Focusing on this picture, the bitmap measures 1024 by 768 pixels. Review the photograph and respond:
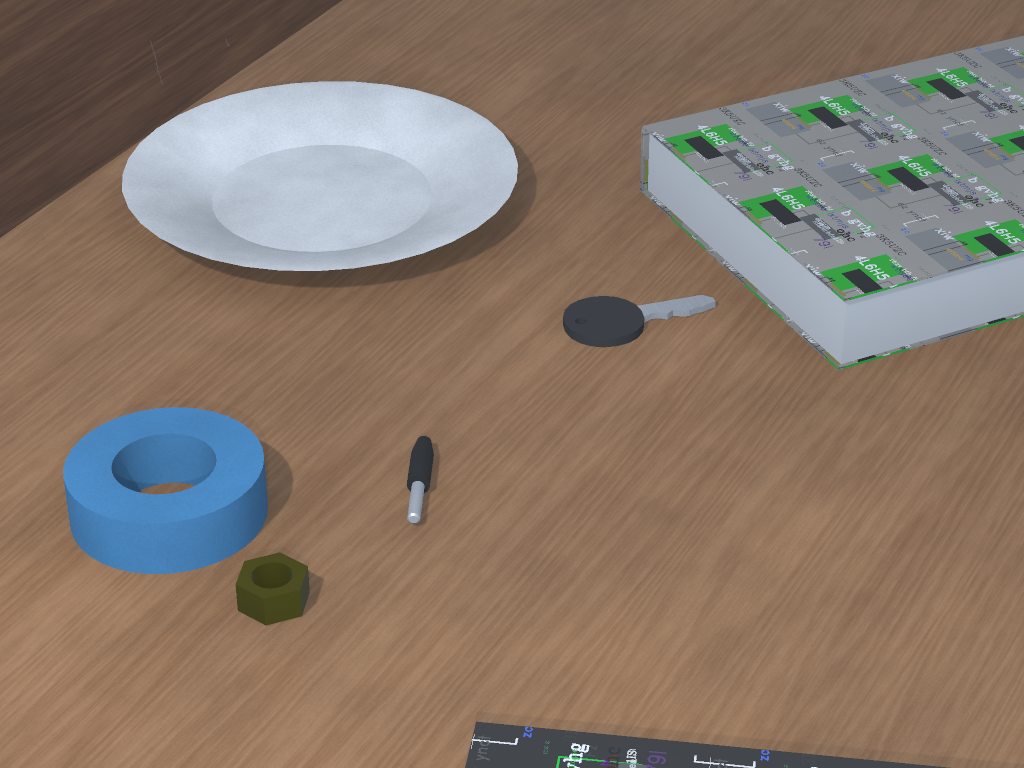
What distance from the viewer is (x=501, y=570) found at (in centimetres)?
71.0

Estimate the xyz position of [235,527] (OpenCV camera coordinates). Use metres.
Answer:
(-0.083, 0.043, 0.713)

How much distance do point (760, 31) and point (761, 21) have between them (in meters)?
0.010

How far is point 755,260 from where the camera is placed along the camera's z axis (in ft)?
2.750

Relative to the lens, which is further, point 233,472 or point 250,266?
point 250,266

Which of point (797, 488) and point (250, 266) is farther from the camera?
point (250, 266)

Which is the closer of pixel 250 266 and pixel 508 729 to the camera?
pixel 508 729

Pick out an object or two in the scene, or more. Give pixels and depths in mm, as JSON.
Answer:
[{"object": "plate", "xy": [319, 176], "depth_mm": 907}, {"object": "nut", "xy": [272, 588], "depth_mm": 687}]

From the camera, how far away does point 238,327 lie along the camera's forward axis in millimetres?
825

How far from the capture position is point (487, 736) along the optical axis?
630mm

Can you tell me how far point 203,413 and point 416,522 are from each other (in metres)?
0.079

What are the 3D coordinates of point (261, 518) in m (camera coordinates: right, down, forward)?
(-0.077, 0.041, 0.726)

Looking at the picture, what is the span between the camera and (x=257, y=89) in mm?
944

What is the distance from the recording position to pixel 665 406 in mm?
782

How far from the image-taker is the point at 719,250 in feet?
2.827

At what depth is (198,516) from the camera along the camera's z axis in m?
0.701

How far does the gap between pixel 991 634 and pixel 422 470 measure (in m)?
0.182

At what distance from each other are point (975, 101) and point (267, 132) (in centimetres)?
27.5
